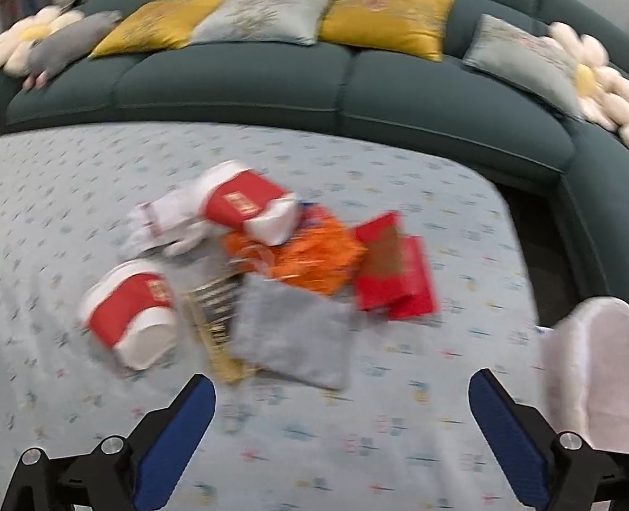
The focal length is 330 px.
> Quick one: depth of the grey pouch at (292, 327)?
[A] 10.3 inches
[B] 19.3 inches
[A] 10.3 inches
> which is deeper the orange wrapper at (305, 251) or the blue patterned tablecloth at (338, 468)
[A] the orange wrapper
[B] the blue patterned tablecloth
[A] the orange wrapper
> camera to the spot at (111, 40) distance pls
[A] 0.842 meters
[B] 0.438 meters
[A] 0.842 meters
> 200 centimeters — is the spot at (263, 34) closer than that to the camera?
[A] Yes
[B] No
[A] Yes
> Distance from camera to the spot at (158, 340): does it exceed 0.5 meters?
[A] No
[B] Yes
[A] No
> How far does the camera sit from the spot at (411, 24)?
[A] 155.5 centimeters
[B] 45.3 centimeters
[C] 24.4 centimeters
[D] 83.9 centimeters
[D] 83.9 centimeters
